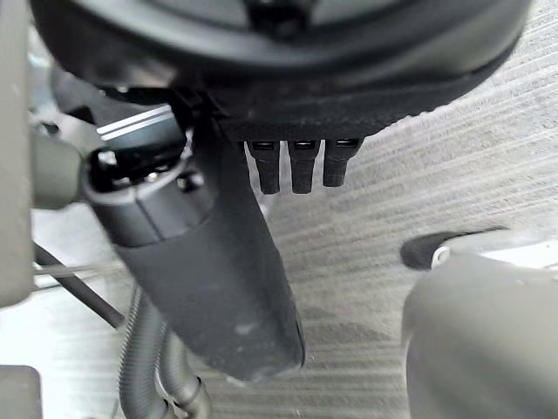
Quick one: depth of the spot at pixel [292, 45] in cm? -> About 4.0 centimeters
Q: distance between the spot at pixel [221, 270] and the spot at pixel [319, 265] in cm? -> About 59.6 centimeters
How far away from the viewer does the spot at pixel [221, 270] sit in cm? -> About 6.0 centimeters
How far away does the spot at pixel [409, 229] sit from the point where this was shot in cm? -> About 56.7 centimeters
